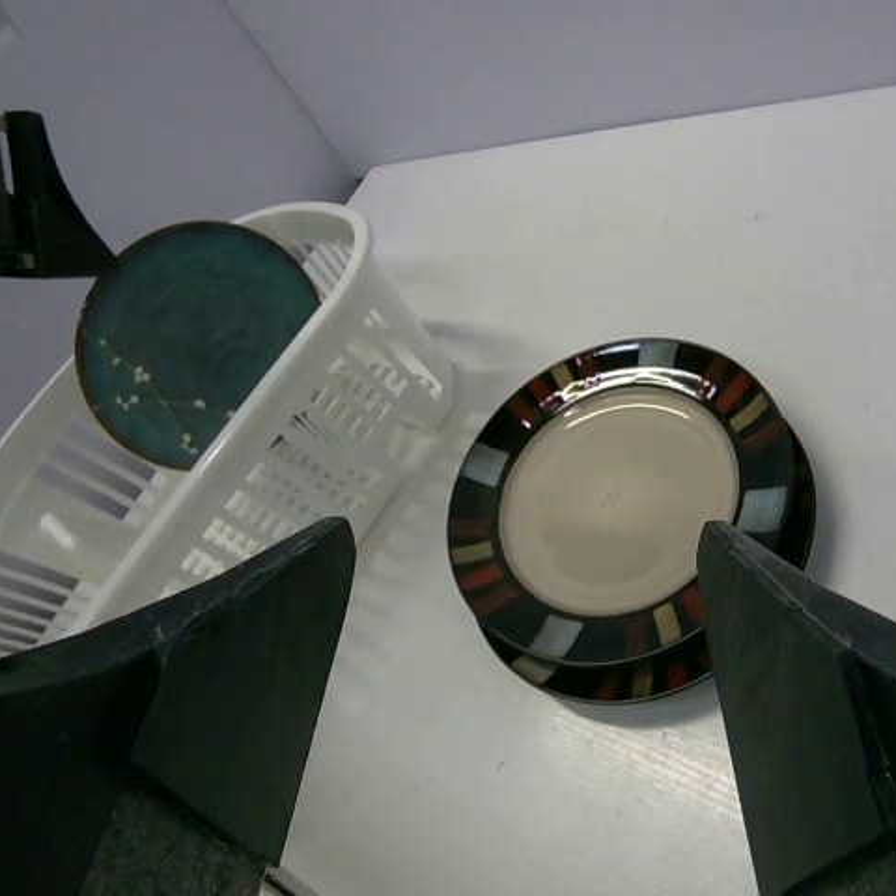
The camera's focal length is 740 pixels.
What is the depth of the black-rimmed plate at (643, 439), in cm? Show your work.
Actual span: about 21.9 cm
Edges: (496, 635), (736, 364)
Span in pixels = sqrt((736 - 496)^2 + (635 - 364)^2) = 362 px
Depth = focal length * actual span / span in pixels = 740 * 21.9 / 362 = 44.8 cm
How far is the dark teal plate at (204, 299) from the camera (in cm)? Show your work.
Actual span: about 19.3 cm
Edges: (102, 427), (255, 233)
Span in pixels = sqrt((255 - 102)^2 + (427 - 233)^2) = 247 px
Depth = focal length * actual span / span in pixels = 740 * 19.3 / 247 = 57.8 cm
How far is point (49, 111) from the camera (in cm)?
72.1
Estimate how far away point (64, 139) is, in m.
0.732
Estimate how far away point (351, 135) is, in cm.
94.4
